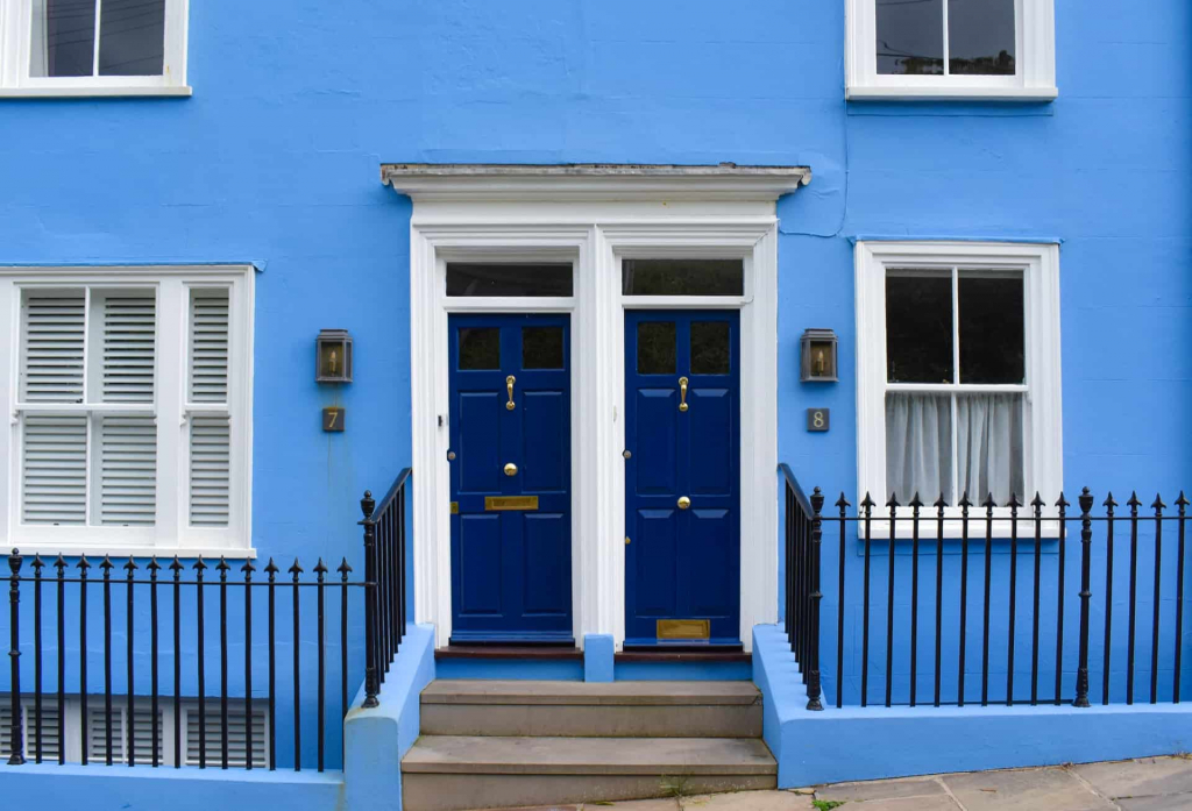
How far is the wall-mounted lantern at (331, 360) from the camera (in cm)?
588.7
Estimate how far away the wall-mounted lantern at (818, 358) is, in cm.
584.4
